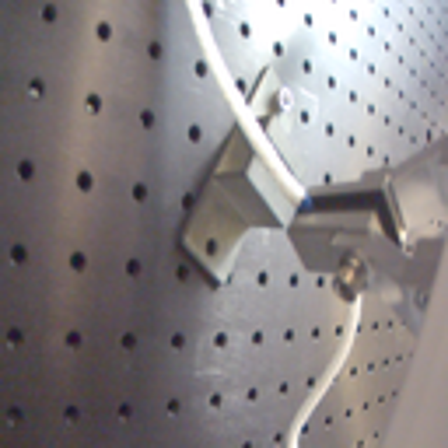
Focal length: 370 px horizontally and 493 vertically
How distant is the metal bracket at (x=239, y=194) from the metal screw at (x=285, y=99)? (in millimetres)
Around 55 mm.
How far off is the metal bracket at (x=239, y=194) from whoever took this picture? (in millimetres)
Around 169 mm.
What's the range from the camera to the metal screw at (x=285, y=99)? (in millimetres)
Around 195 mm.
